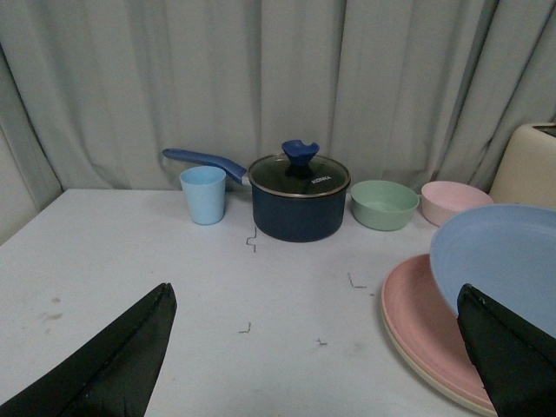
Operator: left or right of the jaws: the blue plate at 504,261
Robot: right
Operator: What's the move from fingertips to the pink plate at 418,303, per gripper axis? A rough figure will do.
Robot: right: 167 millimeters, down: 244 millimeters, forward: 240 millimeters
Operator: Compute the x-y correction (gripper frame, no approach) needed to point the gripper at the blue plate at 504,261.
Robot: right: 238 millimeters, down: 163 millimeters
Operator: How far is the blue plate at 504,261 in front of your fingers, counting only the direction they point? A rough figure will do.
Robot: 219 millimeters
